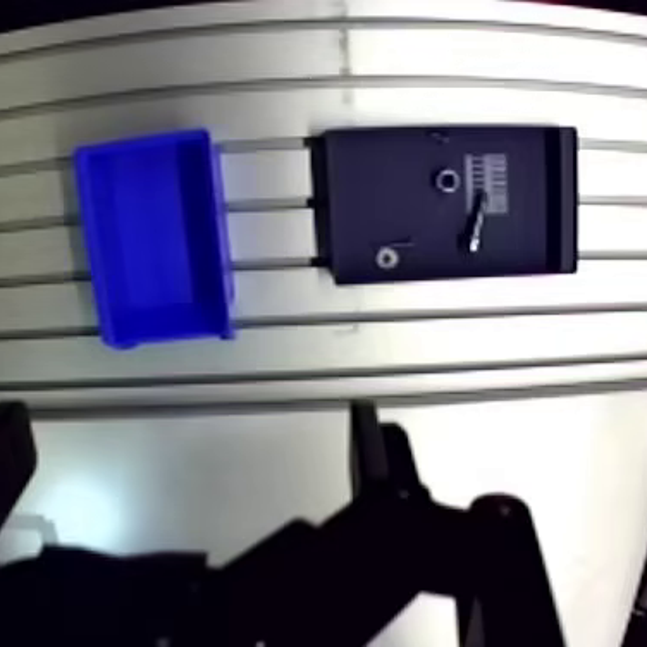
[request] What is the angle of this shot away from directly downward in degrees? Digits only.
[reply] 15
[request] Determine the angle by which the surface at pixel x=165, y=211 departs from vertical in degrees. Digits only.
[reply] 89
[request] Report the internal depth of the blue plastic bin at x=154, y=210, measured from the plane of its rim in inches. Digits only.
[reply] 2.8
